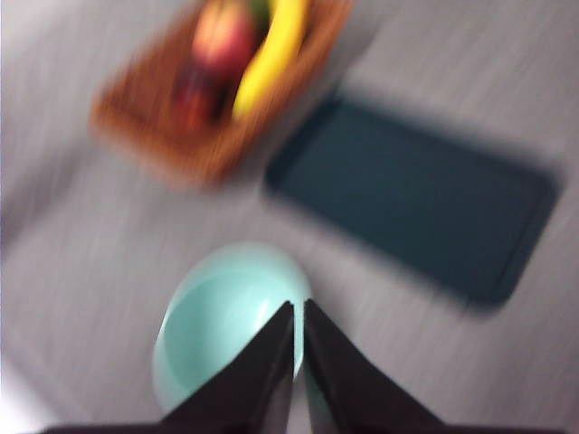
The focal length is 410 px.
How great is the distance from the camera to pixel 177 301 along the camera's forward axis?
0.337m

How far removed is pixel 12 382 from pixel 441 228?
16.73 inches

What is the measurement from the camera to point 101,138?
529mm

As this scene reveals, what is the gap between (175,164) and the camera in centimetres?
39.9

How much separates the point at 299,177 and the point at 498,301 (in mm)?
223

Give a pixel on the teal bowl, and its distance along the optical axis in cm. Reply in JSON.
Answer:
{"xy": [226, 320], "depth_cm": 36.9}

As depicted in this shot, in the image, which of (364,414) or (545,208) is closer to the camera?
(364,414)

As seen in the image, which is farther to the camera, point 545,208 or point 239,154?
point 239,154

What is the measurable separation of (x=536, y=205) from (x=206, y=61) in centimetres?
38.4

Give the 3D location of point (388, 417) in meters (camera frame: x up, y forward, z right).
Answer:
(-0.033, 0.067, 0.015)

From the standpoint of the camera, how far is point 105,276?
1.381 feet

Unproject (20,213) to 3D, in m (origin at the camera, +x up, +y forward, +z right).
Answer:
(0.002, 0.486, -0.328)

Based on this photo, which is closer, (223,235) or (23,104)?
(223,235)

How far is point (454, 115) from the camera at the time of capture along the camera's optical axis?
45.6 cm

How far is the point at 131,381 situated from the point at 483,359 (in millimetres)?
297

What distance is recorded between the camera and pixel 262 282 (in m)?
0.360

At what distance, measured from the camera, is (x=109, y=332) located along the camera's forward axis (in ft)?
1.275

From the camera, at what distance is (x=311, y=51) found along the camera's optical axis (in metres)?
0.448
